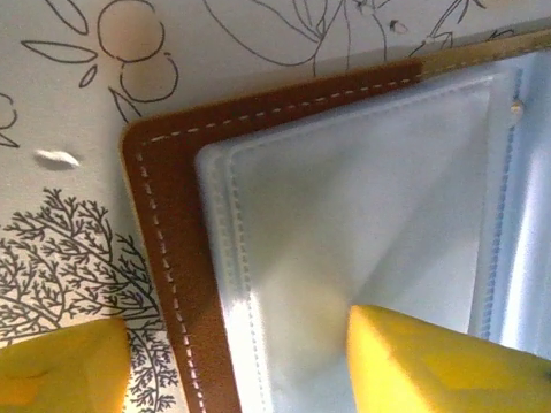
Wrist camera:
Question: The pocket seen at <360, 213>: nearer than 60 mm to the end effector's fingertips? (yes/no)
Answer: yes

